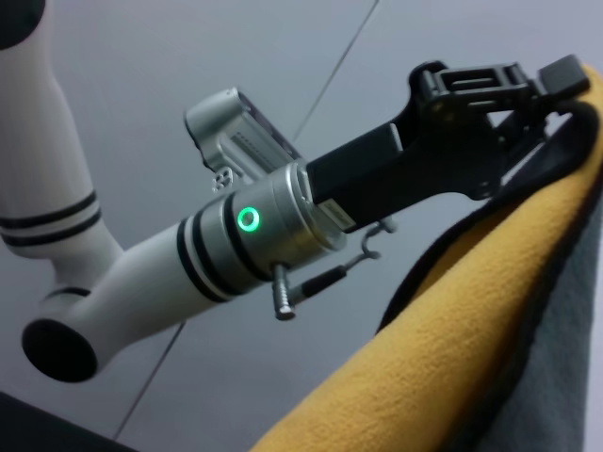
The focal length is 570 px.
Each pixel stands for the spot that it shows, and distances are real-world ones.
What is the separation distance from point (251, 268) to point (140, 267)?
0.239 ft

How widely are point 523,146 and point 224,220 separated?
0.501ft

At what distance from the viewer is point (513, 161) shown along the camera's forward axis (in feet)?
0.917

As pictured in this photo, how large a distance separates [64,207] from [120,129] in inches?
10.71

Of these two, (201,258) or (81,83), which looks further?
(81,83)

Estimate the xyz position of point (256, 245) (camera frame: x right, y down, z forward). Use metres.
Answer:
(-0.026, 0.009, 0.292)

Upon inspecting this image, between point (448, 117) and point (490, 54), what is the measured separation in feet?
1.636

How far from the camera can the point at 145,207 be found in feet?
1.960

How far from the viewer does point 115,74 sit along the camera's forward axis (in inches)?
22.45

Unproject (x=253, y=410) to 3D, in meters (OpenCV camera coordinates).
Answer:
(-0.063, 0.213, 0.666)

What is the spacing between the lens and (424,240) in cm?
70.3

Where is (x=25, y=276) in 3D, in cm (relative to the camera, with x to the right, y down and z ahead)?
(-28.0, 4.9, 57.3)

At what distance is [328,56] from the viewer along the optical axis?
628mm

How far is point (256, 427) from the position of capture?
67.1 cm

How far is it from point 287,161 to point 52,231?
150 millimetres

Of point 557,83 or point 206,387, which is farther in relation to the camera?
point 206,387

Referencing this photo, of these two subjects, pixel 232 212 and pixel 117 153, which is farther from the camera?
pixel 117 153

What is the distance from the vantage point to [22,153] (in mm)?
308

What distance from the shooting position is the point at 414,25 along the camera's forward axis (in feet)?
2.145

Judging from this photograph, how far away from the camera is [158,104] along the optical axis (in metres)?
0.585

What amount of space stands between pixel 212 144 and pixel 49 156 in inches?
3.79
